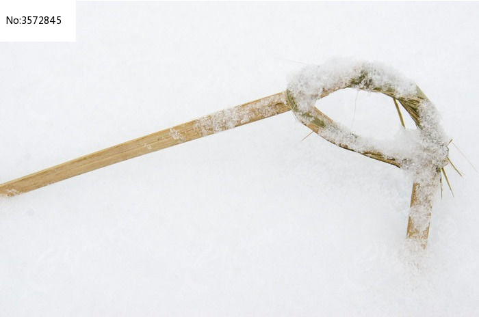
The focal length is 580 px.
1. What's the distance to the point at [283, 218] from the camera position, in metres? Number only.
0.339
2. the camera and the point at [170, 201] more than 0.5 m apart?
no
3. the camera and the looped straw more than 0.64 m apart?
no
